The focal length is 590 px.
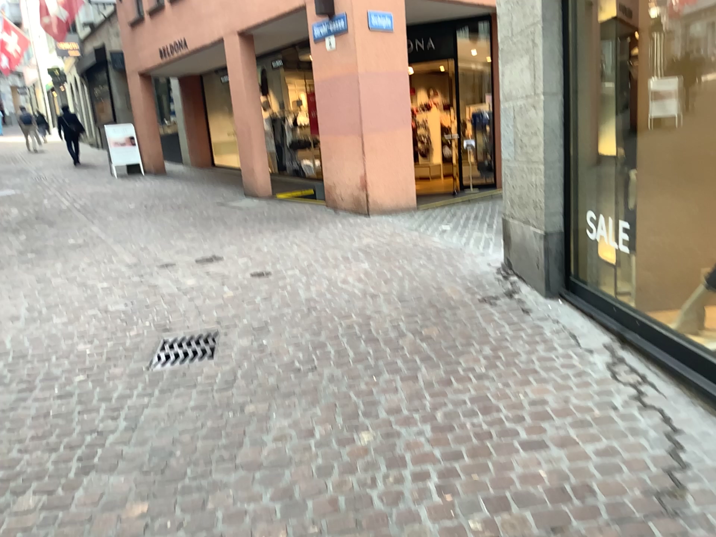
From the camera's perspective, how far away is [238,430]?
273 centimetres

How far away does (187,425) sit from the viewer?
9.24 ft

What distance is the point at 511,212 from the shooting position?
15.2 feet

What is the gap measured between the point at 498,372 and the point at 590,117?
185 cm

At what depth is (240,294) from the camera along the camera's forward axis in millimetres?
4848

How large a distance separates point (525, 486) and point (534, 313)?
1895mm

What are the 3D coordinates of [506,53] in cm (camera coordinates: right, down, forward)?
(117, -163, 449)

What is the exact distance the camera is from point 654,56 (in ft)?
12.5

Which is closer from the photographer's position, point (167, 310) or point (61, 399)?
point (61, 399)

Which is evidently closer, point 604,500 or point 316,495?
point 604,500

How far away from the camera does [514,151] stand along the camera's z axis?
14.7ft

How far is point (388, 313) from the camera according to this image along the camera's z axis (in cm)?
411

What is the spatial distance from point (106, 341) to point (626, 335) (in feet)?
10.7

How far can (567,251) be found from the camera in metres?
4.09

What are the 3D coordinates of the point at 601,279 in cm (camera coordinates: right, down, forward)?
(166, 7, 395)

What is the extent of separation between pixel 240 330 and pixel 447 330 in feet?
4.57

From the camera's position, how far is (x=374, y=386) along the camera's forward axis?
3.05 meters

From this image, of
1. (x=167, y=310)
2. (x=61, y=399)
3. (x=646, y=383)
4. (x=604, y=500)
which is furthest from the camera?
(x=167, y=310)

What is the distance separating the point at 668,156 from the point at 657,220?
17.0 inches

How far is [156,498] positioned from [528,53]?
3477 mm

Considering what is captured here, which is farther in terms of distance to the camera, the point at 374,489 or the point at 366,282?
the point at 366,282

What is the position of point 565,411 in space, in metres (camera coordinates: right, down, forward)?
(0.94, 0.63, 2.63)

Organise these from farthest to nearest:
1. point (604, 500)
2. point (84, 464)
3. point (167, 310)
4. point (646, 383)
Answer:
point (167, 310)
point (646, 383)
point (84, 464)
point (604, 500)
